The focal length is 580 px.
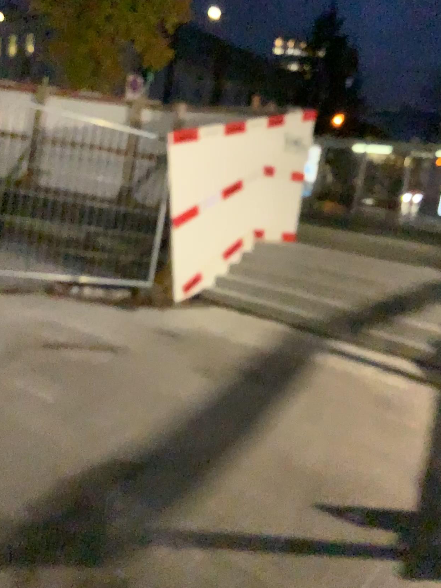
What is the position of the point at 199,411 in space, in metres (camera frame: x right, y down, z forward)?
(-0.14, 0.75, 3.71)

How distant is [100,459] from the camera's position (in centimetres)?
292

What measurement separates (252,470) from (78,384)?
1419 millimetres

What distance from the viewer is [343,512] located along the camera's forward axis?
280cm

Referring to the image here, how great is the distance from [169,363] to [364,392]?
5.33 feet

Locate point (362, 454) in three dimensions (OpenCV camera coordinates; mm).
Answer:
(855, 969, 3523)

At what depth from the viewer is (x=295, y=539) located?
2515 millimetres

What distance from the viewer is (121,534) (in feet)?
7.78

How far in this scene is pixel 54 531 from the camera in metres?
2.33

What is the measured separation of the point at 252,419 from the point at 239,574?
158cm

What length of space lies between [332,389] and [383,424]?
0.73m

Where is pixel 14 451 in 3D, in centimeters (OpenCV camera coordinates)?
(-103, 79, 289)

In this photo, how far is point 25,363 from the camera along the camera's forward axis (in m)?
4.17

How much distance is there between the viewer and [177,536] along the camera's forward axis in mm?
2399

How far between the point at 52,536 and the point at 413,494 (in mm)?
1882

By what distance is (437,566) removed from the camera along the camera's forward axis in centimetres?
249

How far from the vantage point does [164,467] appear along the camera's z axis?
2.95 m
